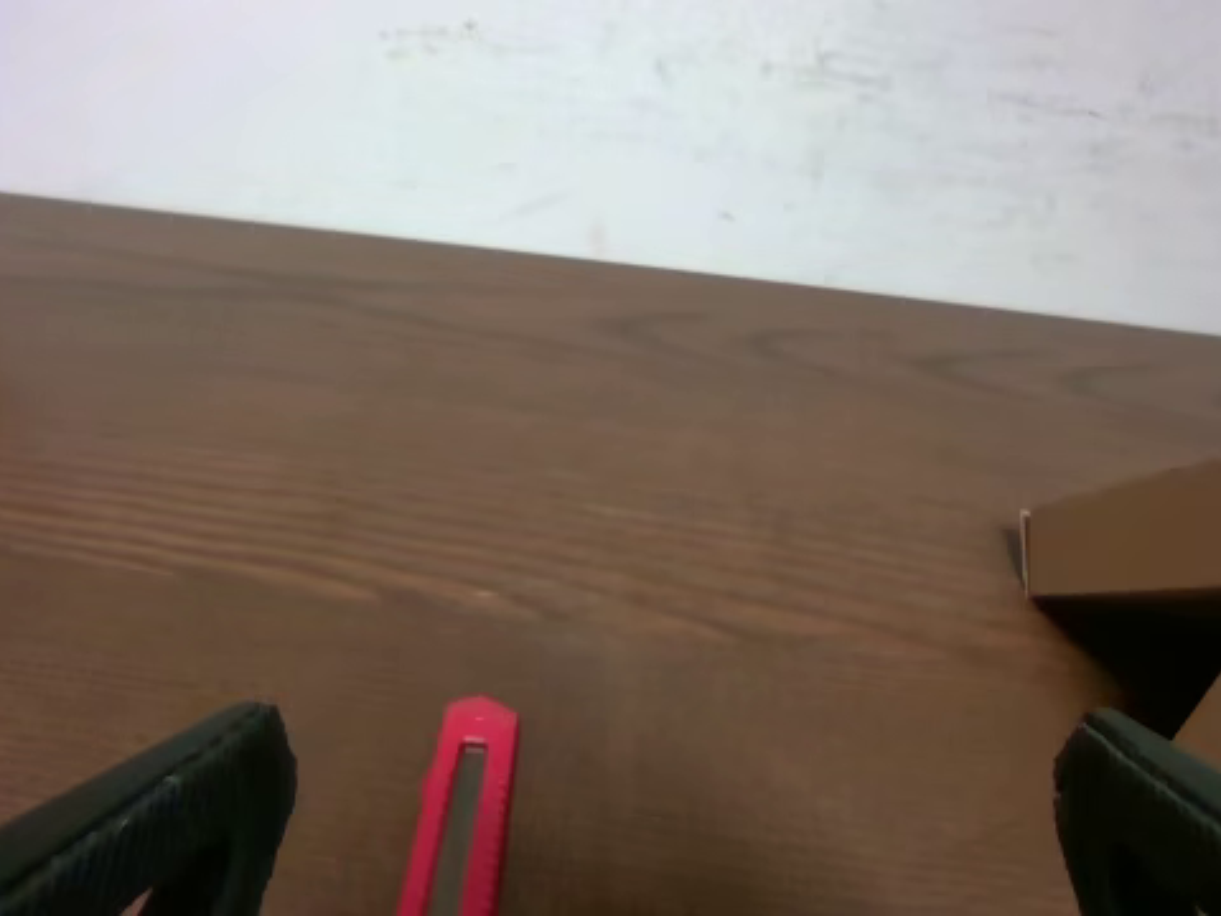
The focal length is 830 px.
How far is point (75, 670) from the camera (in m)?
0.27
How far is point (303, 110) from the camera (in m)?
0.54
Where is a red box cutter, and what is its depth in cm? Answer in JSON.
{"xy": [454, 866], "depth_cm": 23.1}
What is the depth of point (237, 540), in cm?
33.1
